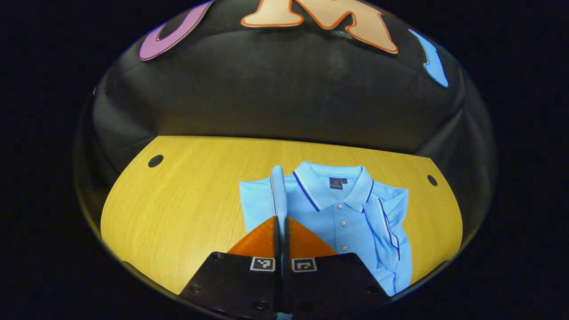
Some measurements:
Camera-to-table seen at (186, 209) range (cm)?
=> approx. 18.6 cm
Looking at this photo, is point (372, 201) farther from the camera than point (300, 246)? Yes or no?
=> yes
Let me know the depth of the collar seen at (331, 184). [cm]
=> approx. 24.1 cm
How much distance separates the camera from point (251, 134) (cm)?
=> approx. 34.4 cm
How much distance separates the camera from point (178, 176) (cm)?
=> approx. 23.9 cm
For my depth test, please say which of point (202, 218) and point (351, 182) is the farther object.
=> point (351, 182)
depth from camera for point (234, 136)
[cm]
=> approx. 35.2 cm
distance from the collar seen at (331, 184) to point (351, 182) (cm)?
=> approx. 4.3 cm
